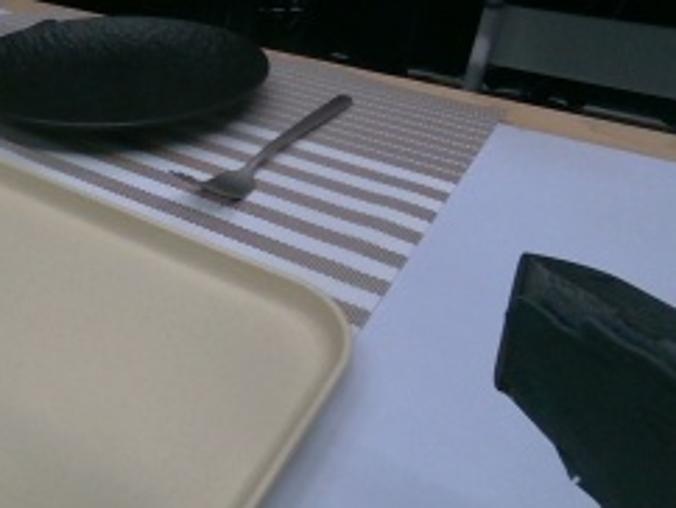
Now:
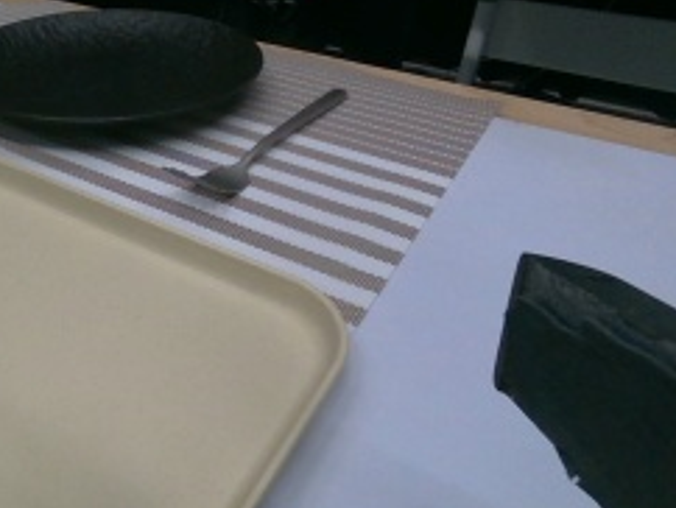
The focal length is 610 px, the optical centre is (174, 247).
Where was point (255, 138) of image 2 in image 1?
[261, 143]
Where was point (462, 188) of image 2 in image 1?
[465, 193]
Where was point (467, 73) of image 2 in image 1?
[474, 81]
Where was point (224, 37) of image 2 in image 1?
[231, 44]
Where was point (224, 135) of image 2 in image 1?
[231, 140]
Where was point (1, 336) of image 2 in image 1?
[11, 335]
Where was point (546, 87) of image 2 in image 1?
[553, 95]
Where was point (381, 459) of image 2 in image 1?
[383, 457]
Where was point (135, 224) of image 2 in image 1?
[142, 227]
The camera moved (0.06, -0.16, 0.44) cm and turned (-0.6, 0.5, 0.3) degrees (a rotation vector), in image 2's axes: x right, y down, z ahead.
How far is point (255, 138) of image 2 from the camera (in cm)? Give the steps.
Match in image 1: (261, 143)
Lens distortion: small
Corrected for the turn = (261, 143) rotated by (0.6, -0.5, -0.3) degrees = (255, 136)
Disparity in y = 136 - 138 = -2 px, too small to triangulate
Estimated depth ~ 35.9 cm
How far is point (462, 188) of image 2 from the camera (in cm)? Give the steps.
Match in image 1: (465, 193)
Lens distortion: small
Corrected for the turn = (465, 193) rotated by (0.6, -0.5, -0.3) degrees = (458, 185)
Disparity in x = 458 - 462 = -4 px, too small to triangulate
Estimated depth ~ 31.3 cm
